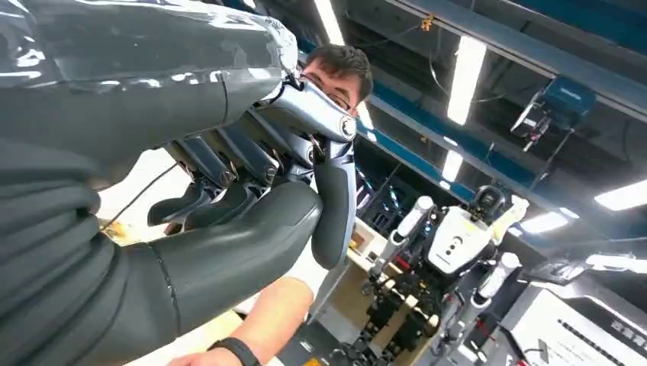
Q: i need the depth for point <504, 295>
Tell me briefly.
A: Roughly 6.05 m from the viewpoint.
